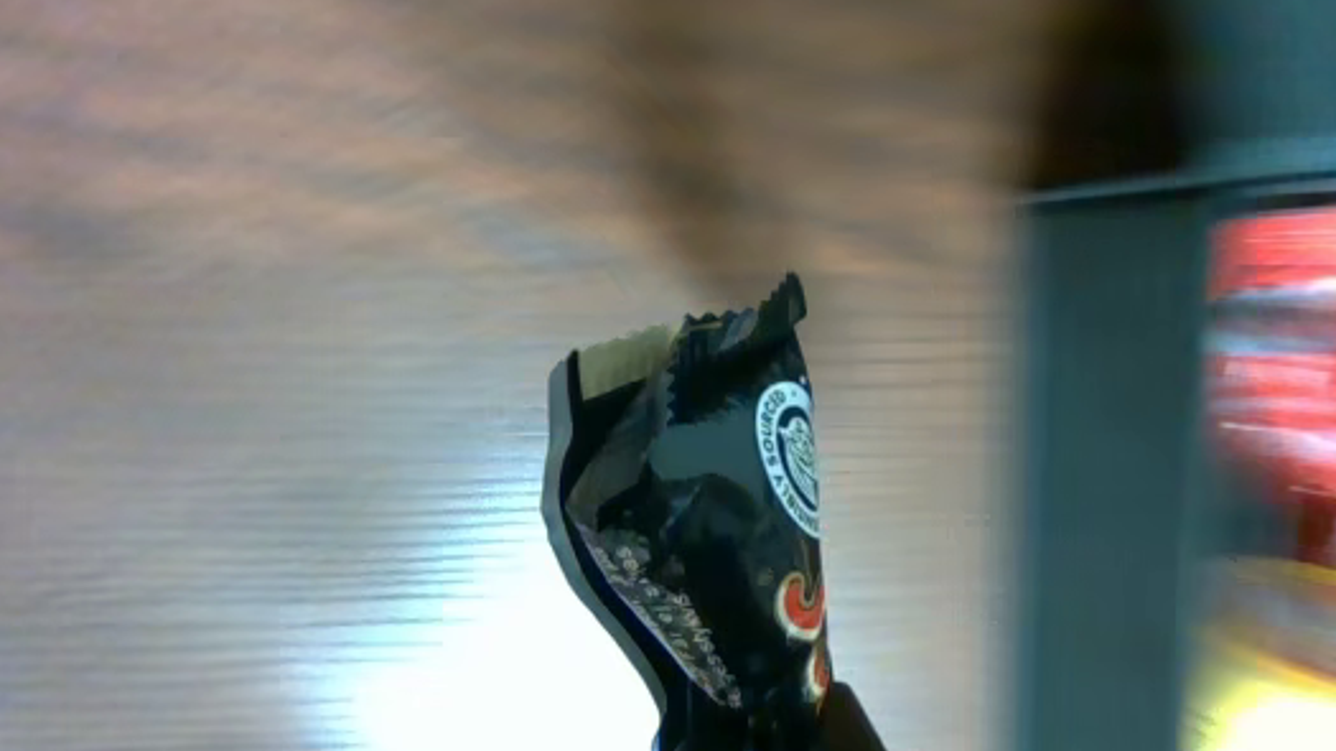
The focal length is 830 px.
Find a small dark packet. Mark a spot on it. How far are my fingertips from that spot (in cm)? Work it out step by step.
Where the fingertips would meet: at (766, 726), depth ≈ 9.5 cm
Small dark packet: at (693, 505), depth ≈ 7.2 cm
Ahead = object depth − fingertip depth = 7.2 − 9.5 = -2.3 cm
Right of the fingertips ≈ -0.6 cm
Down from the fingertips ≈ -2.7 cm
Straight-line distance = √(ahead² + right² + down²) = √((-2.3)² + (-0.6)² + (-2.7)²) = 3.6 cm
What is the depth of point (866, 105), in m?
0.186
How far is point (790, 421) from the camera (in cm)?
8.3
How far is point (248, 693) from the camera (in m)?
0.191
